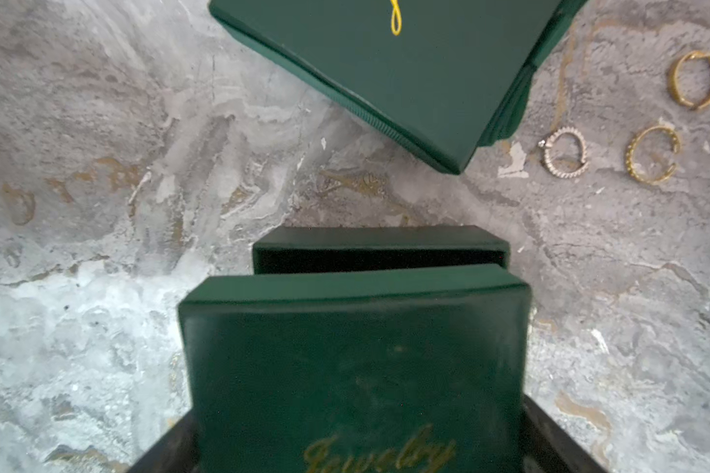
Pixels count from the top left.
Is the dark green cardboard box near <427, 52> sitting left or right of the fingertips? Right.
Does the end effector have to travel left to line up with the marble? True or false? True.
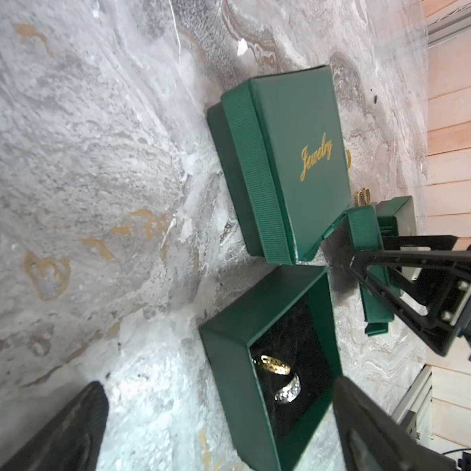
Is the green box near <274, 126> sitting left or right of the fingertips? Right.
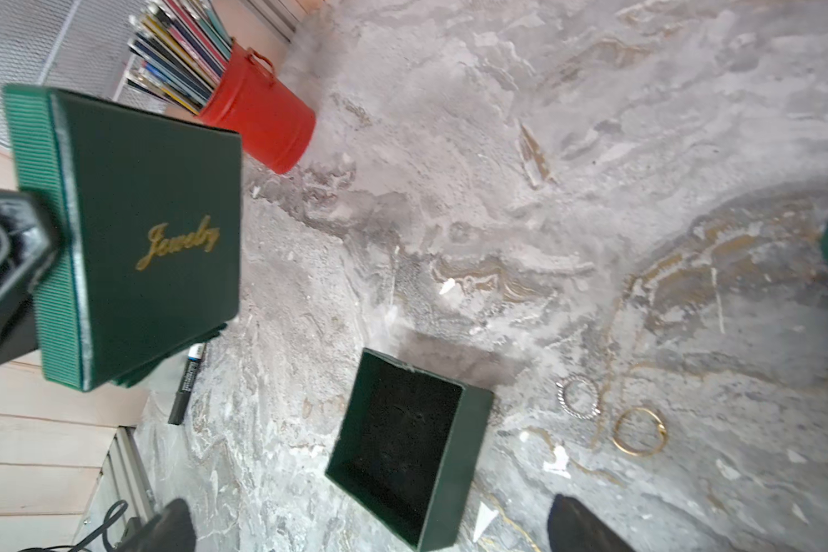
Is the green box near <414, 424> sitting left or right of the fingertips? Right.
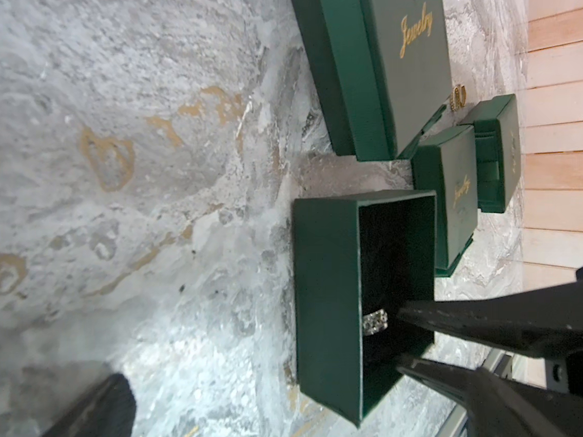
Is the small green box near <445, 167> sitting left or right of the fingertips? Right.
